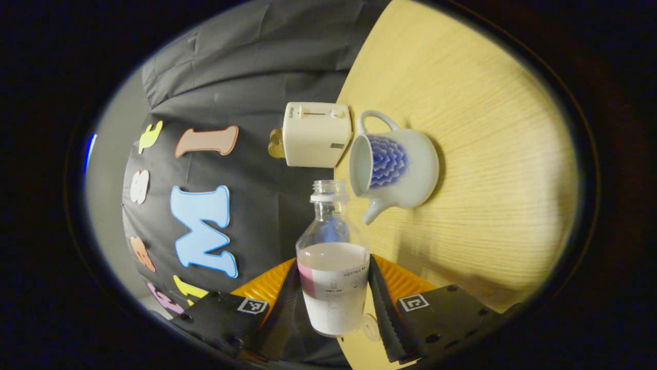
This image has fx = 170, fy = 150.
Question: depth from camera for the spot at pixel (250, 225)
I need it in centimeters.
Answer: Its depth is about 48.0 centimetres.

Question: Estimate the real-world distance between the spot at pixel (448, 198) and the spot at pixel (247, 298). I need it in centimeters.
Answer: I'd say 17.4 centimetres.

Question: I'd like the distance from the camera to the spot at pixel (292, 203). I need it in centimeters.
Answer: About 52.2 centimetres.

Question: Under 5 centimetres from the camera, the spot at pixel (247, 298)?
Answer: No.

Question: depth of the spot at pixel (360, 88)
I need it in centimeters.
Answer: Estimated at 30.9 centimetres.

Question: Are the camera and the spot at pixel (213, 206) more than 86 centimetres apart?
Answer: No.

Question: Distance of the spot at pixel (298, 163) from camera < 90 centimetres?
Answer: Yes.

